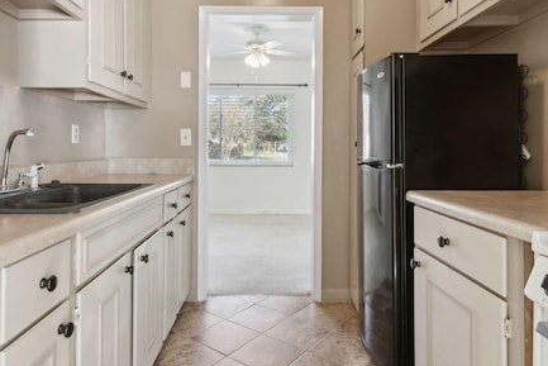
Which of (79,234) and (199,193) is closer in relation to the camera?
(79,234)

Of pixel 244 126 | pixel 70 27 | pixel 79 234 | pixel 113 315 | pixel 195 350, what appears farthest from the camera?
pixel 244 126

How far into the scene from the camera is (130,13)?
2.11 meters

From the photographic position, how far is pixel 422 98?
5.12 ft

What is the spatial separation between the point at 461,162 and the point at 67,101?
2.05m

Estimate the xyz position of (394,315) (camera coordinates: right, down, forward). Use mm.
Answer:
(527, 578, 1676)

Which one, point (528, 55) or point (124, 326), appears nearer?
point (124, 326)

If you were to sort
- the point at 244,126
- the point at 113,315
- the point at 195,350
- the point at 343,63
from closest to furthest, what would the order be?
the point at 113,315
the point at 195,350
the point at 343,63
the point at 244,126

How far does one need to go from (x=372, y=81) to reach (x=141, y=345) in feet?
5.20

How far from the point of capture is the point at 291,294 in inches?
111

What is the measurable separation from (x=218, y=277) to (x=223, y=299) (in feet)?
1.46

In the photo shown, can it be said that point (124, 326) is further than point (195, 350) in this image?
No

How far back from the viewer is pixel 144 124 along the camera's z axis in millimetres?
2547

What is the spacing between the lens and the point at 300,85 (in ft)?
19.2

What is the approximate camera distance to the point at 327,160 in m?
2.63

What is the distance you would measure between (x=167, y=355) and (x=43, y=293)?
4.23 feet

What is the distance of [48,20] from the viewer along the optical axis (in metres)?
1.54

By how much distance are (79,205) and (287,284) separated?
7.22 ft

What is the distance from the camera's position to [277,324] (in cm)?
234

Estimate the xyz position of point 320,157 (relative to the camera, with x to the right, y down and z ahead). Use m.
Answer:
(0.33, -0.19, 2.61)

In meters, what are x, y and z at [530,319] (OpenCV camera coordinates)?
(0.63, 0.33, 0.95)

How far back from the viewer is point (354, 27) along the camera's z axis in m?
2.47

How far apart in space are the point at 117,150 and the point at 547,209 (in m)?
2.43
